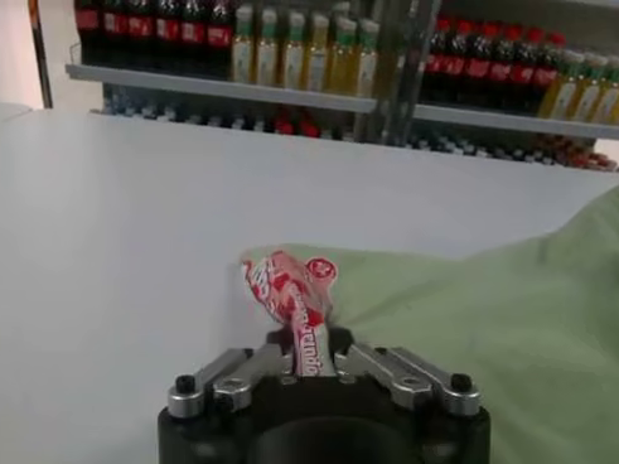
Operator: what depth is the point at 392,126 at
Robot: Roughly 46.9 in
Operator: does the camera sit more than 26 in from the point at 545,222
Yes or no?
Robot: No
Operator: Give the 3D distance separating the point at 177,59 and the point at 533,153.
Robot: Roughly 48.6 in
